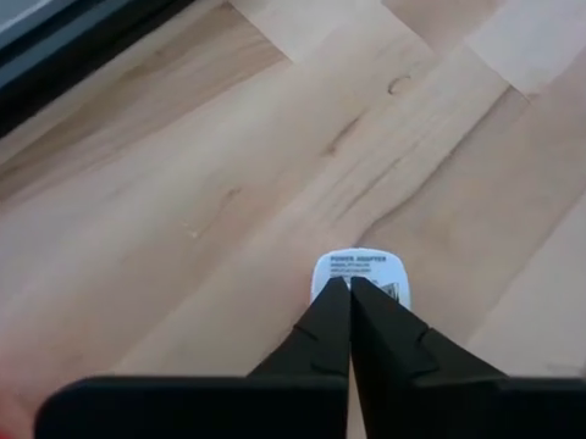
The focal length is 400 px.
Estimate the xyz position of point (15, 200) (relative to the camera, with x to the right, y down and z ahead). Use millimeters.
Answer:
(-105, -7, 154)

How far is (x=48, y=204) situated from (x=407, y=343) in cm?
14.5

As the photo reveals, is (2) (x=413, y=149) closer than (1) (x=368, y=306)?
No

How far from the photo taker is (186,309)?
5.80 inches

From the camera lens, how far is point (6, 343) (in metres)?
0.142

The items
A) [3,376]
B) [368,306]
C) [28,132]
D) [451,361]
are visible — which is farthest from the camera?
[28,132]

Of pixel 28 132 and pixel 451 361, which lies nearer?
pixel 451 361

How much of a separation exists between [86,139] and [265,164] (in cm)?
7.2

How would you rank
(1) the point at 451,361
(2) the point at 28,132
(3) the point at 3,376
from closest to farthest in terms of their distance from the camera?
(1) the point at 451,361 → (3) the point at 3,376 → (2) the point at 28,132

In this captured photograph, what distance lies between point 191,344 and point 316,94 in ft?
0.372

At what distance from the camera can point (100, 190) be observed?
0.156 metres

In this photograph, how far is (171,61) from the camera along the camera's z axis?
171mm

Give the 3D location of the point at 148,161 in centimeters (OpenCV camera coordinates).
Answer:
(-5.7, -2.3, 16.0)

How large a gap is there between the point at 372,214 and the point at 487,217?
0.163ft

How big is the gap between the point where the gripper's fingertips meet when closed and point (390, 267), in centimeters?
1.8

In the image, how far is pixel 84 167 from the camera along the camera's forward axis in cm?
15.8

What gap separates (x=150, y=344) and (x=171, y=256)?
32 mm

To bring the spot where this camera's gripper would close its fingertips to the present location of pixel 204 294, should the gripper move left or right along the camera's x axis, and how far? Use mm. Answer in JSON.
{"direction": "left", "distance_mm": 49}

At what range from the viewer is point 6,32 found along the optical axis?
15.0 centimetres

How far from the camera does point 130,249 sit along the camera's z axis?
152 mm

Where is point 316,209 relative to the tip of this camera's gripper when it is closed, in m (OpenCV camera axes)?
(-0.006, -0.024, 0.050)

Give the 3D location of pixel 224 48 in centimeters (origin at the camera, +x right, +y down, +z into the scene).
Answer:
(-3.0, -7.5, 17.4)

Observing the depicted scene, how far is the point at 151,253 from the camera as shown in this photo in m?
0.152

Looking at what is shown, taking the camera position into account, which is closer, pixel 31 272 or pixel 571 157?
pixel 31 272

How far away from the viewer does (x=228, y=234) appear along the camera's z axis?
155 mm

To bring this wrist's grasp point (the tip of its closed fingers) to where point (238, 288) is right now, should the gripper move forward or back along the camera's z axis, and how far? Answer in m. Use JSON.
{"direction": "forward", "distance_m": 0.041}

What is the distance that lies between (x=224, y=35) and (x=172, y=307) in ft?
0.386
